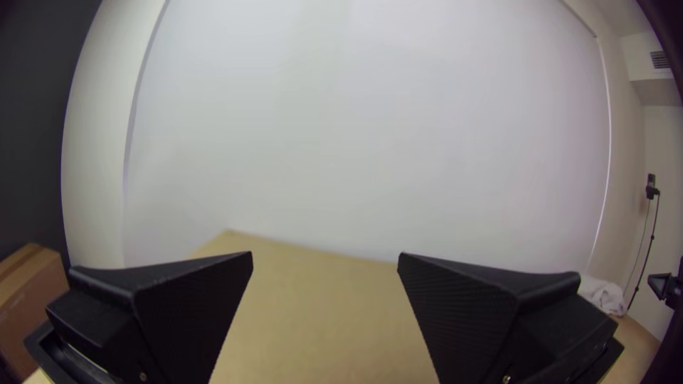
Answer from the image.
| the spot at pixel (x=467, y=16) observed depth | 47.7 centimeters. |
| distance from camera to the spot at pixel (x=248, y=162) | 55.2 centimeters. |
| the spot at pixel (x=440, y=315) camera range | 7.0 centimeters. |
